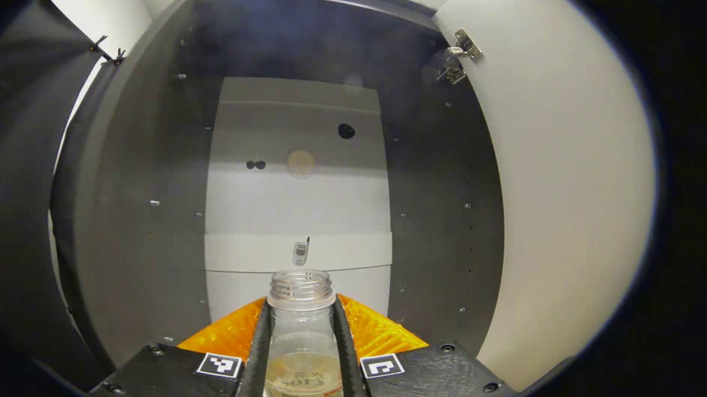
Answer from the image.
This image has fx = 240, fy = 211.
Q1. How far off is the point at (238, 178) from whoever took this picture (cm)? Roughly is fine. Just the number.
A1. 36

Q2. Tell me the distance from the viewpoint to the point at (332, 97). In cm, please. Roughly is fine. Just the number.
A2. 45

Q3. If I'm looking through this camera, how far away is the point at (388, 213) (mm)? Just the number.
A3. 452

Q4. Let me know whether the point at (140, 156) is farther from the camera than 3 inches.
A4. yes

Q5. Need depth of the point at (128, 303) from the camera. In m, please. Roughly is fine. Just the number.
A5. 0.10

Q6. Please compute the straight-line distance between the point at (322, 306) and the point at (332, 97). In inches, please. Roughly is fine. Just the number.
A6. 18

